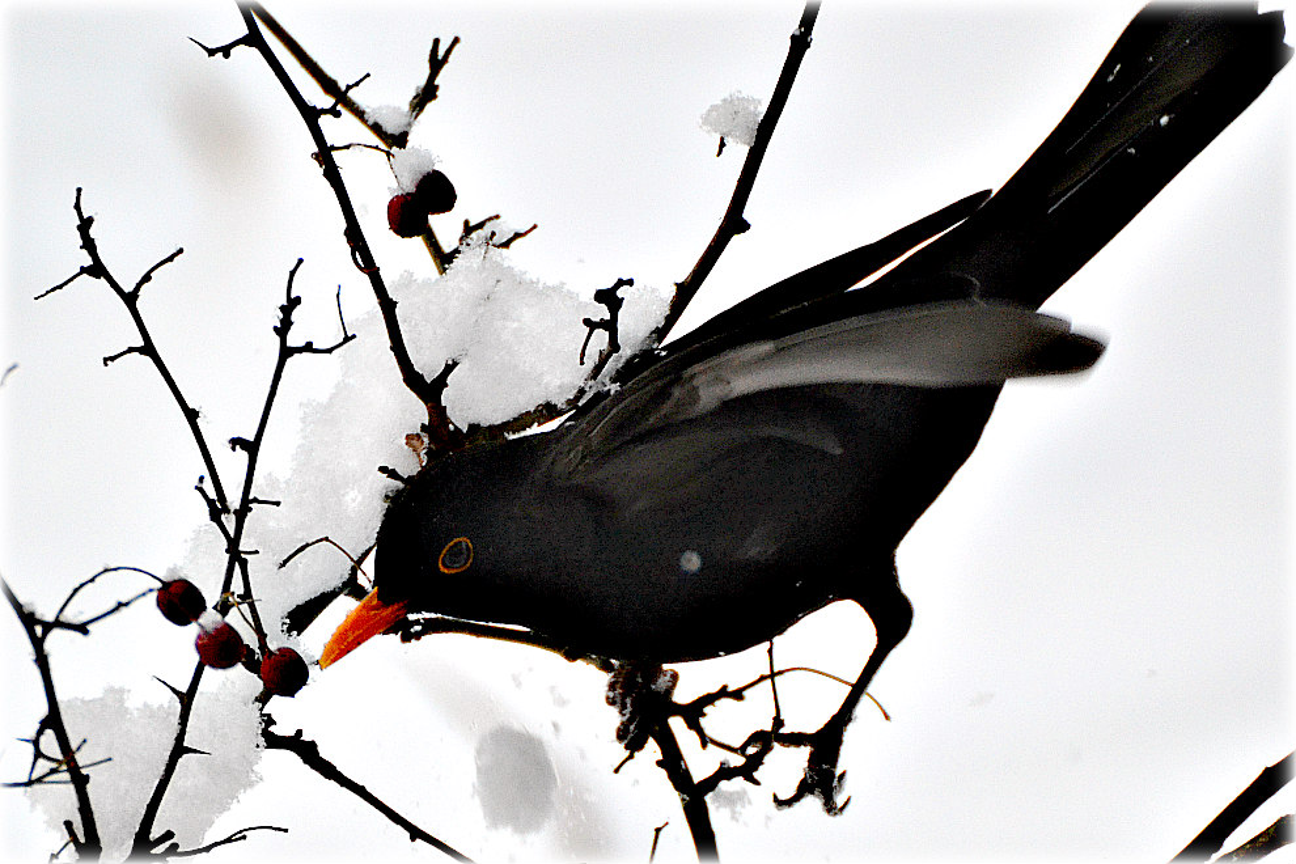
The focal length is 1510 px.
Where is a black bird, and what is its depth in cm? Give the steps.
Position in the image: (812, 405)
Edge pixels: (321, 660), (1290, 51)
Size in the image = √((1290 - 321)² + (660 - 51)²) = 1144 px
Physical size ≈ 24.1 cm
Distance from the camera = focal length × physical size / size in the image = 1510 × 24.1 / 1144 = 31.8 cm
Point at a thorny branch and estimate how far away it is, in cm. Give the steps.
Position in the image: (143, 331)
Edge pixels: (77, 187), (227, 509)
Size in the image = √((227 - 77)² + (509 - 187)²) = 355 px
Physical size ≈ 7.1 cm
Distance from the camera = focal length × physical size / size in the image = 1510 × 7.1 / 355 = 30.2 cm
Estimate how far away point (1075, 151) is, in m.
0.33
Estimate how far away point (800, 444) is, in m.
0.32
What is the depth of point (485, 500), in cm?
31.7
